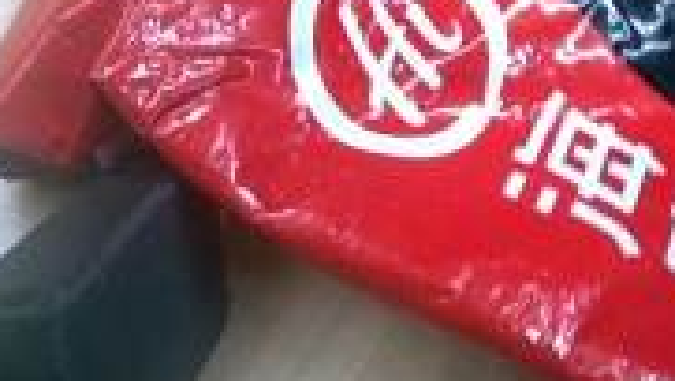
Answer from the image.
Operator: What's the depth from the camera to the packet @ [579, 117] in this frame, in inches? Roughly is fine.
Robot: 3
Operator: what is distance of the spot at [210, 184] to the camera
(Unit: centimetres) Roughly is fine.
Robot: 8
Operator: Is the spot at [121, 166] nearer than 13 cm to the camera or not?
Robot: yes
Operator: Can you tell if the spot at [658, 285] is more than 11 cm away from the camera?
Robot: no
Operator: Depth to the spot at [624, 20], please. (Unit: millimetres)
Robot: 89
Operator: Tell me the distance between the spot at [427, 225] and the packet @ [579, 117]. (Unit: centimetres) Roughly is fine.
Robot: 2
